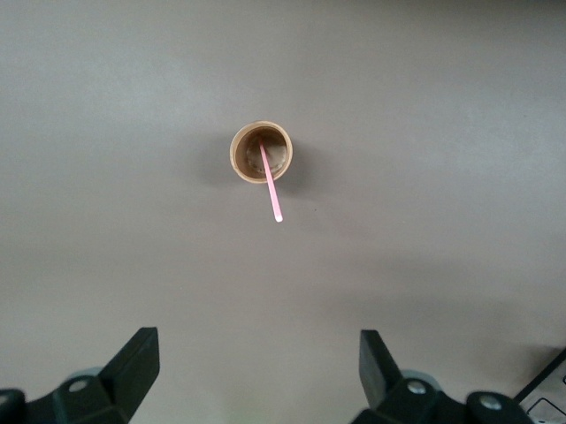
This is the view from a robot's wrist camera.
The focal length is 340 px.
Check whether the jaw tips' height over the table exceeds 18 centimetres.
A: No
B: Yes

B

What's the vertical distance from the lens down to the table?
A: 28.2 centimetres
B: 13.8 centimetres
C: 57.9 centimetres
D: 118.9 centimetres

C

